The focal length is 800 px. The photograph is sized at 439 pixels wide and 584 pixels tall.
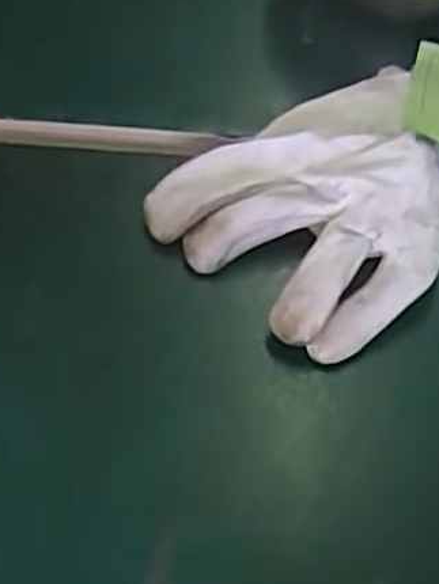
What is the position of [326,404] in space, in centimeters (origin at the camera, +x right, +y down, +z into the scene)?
(4.2, 4.4, 31.3)

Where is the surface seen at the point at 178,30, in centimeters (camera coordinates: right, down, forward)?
(-2.9, -19.2, 61.2)

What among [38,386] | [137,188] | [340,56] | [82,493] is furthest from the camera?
[340,56]

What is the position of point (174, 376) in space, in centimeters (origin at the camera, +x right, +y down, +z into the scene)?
(-1.8, 3.4, 31.7)

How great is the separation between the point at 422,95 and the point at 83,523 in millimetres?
234

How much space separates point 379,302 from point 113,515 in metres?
0.13

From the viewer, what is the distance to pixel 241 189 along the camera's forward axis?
1.097ft

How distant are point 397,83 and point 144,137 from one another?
0.380ft

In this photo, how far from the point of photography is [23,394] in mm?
320

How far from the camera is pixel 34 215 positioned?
358 mm

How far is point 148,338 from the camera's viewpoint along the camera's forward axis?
0.33 m

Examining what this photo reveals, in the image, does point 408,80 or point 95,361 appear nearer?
point 95,361

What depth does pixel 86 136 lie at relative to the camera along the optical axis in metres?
0.37

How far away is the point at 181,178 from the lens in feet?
1.11

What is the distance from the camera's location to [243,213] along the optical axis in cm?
32.8

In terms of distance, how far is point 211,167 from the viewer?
0.34 meters

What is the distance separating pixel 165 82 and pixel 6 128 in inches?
12.03

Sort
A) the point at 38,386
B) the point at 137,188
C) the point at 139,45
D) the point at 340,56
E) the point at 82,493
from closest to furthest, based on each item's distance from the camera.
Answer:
the point at 82,493 < the point at 38,386 < the point at 137,188 < the point at 340,56 < the point at 139,45

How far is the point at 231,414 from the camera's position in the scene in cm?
30.2

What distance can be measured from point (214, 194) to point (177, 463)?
112mm

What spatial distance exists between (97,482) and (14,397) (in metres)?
0.05

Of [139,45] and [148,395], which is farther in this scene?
[139,45]

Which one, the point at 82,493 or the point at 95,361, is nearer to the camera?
the point at 82,493
